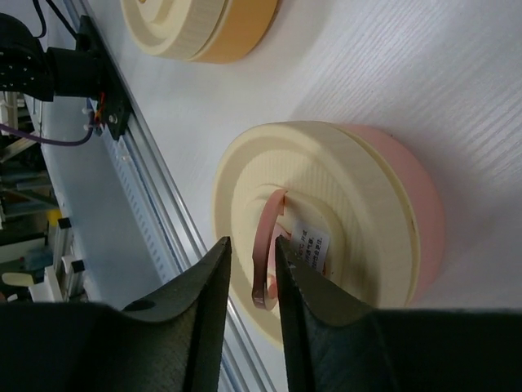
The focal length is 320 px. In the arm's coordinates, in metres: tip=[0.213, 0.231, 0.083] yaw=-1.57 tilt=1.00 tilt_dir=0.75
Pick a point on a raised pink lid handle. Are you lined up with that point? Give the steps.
Raised pink lid handle: pixel (262, 245)
Spot straight below the gripper: (341, 214)
Offset right in the picture ~ 0.019 m (measured parallel to the ground, though from here the point appears left of the landing spot)
Offset up in the picture ~ 0.006 m (measured parallel to the ground, though from here the point appears below the landing spot)
Picture right, in the arm's axes = (cos(yaw), sin(yaw)) = (cos(-1.57), sin(-1.57)) = (0.001, -1.000)
Picture up, in the arm's axes = (-sin(yaw), cos(yaw)) = (1.000, 0.001)
Move = offset right * picture right + offset up * picture up = 0.019 * (0.001, -1.000) + 0.006 * (1.000, 0.001) = (0.006, -0.019) m
Target = tip + move = (0.213, 0.231) + (0.006, -0.019) = (0.219, 0.212) m
Length of the move = sqrt(0.006**2 + (-0.019)**2) = 0.01992 m
Lined up (within 0.02 m)? 0.01992 < 0.02, so yes
